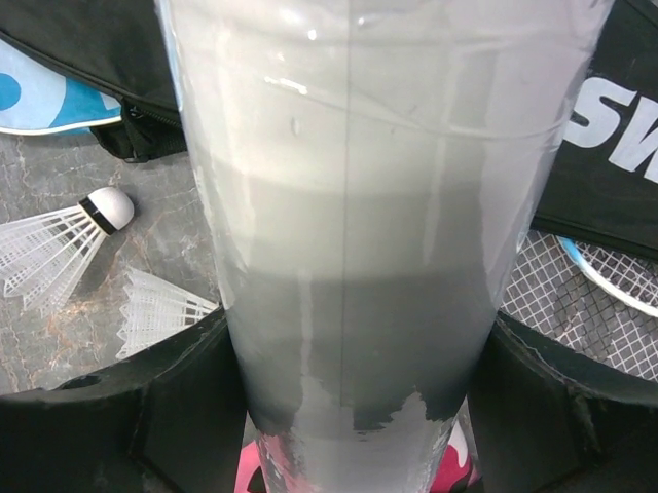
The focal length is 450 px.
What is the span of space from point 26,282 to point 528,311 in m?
0.321

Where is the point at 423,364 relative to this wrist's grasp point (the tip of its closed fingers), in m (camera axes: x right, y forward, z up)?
(0.008, -0.062, -0.006)

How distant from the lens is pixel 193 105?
0.211ft

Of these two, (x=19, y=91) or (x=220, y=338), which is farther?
(x=19, y=91)

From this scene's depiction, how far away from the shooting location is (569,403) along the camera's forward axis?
0.064m

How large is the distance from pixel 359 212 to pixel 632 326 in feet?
1.182

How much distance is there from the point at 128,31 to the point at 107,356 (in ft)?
0.666

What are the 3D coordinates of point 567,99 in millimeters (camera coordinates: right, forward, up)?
(34, 61, 21)

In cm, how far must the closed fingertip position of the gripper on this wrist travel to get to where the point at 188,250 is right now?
18.6

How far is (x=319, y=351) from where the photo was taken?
8.2 cm

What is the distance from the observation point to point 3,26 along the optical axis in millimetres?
242

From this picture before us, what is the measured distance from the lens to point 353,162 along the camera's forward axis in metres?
0.057

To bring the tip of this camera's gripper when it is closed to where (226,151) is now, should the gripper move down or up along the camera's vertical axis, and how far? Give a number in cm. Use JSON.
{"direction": "up", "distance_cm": 3.1}

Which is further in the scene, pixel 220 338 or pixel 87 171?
pixel 87 171

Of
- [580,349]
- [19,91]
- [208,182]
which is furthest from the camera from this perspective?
[580,349]

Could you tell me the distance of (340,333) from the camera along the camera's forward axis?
0.256 ft

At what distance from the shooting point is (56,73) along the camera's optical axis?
269 mm

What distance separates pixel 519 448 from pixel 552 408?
2.1cm

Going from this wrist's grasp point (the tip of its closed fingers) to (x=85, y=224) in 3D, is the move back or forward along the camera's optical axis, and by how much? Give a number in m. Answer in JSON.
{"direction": "forward", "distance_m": 0.123}

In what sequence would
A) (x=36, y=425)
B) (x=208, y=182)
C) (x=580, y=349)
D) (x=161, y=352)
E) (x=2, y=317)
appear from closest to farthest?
(x=36, y=425) < (x=208, y=182) < (x=161, y=352) < (x=2, y=317) < (x=580, y=349)

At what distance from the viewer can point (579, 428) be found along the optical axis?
6.1cm

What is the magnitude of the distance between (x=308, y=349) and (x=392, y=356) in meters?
0.016

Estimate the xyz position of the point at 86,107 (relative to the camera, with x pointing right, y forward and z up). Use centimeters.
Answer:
(-14.2, 27.2, 8.2)

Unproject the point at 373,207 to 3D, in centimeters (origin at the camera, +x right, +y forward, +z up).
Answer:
(0.6, 6.1, 0.5)

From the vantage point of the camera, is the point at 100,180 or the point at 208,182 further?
the point at 100,180

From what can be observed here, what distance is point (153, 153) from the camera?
28.4 centimetres

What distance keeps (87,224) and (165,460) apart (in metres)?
0.232
